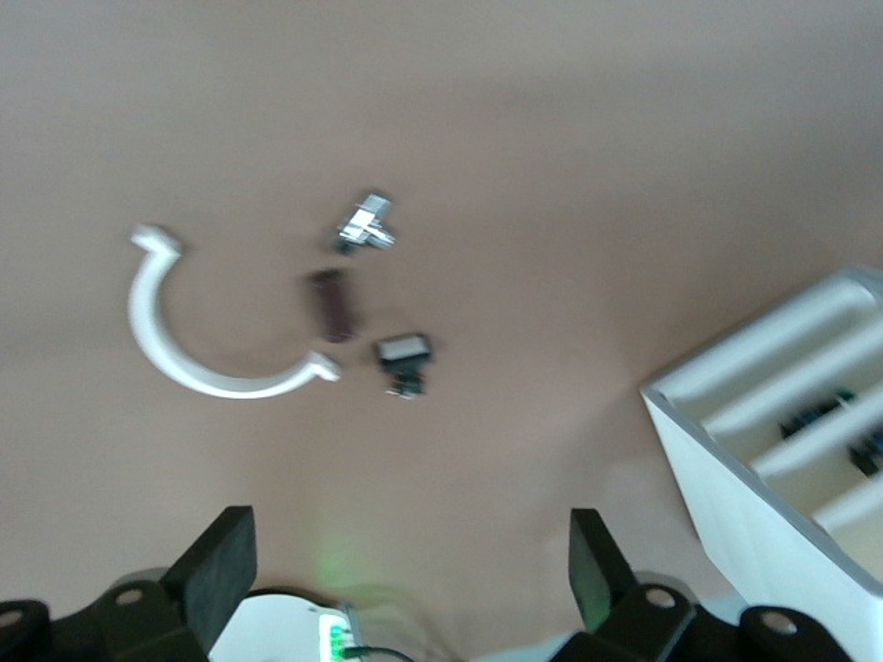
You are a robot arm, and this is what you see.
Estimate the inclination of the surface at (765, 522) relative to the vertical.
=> 2°
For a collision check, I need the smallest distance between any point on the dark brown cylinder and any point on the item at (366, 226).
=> 23 millimetres
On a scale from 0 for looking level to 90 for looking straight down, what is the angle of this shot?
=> 61°
